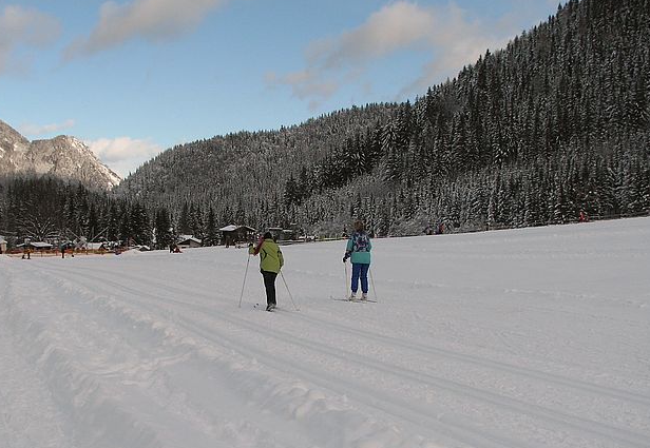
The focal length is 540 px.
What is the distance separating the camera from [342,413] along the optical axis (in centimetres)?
513

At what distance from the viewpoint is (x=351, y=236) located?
14.3 metres

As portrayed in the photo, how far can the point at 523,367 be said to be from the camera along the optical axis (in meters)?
7.13

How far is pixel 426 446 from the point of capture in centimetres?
437

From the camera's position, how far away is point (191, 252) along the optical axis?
55.3 meters

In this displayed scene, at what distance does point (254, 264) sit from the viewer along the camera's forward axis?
1267 inches

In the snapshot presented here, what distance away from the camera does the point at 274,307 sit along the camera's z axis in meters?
12.6

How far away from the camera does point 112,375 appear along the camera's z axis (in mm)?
6970

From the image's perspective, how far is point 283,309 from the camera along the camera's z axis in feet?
41.4
